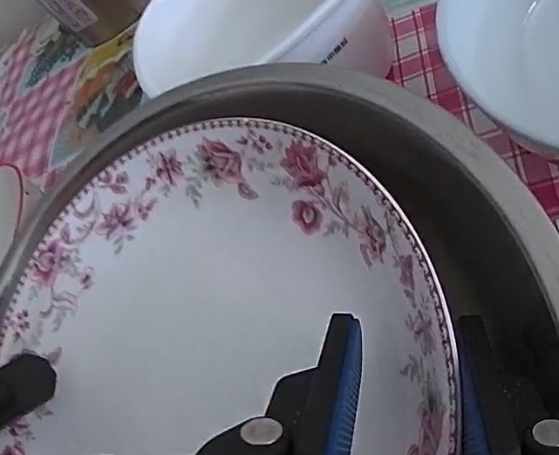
Find the distance between the point at (179, 198) and the camera.
=> approximately 19.1 cm
Now find how far the point at (489, 393) is from the point at (32, 296).
=> approximately 17.9 cm
If I'm looking through this camera, how far away is the point at (489, 393)?
=> approximately 8.6 cm
Need depth of the point at (235, 177) from the camera.
=> approximately 17.7 cm
How far is the point at (248, 205) from where the picture was taken?
=> approximately 17.6 cm
